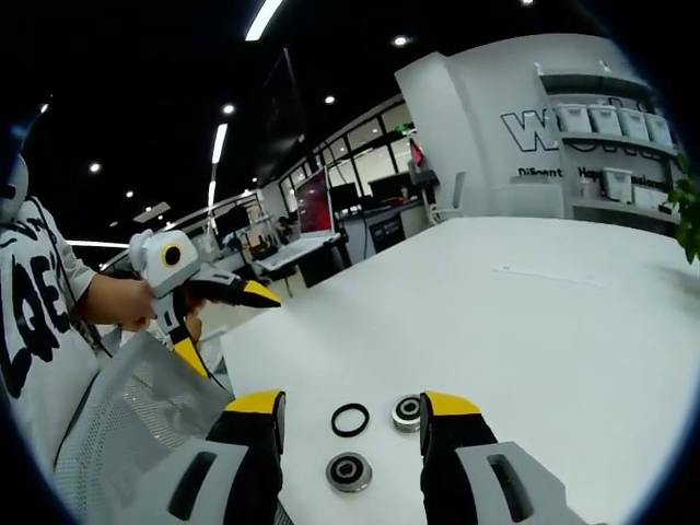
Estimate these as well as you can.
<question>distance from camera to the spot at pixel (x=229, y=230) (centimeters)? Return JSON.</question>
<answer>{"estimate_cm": 306.8}</answer>
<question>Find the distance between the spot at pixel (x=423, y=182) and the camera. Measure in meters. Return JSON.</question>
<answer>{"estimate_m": 2.237}</answer>
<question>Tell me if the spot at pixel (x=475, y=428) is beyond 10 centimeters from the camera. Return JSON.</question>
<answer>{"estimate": false}</answer>
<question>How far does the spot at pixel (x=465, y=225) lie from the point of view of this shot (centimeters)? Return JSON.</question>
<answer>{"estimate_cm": 92.0}</answer>
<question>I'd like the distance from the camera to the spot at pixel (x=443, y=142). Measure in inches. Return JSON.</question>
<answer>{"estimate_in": 79.1}</answer>
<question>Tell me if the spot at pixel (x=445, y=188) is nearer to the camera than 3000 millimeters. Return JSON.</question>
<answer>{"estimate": true}</answer>
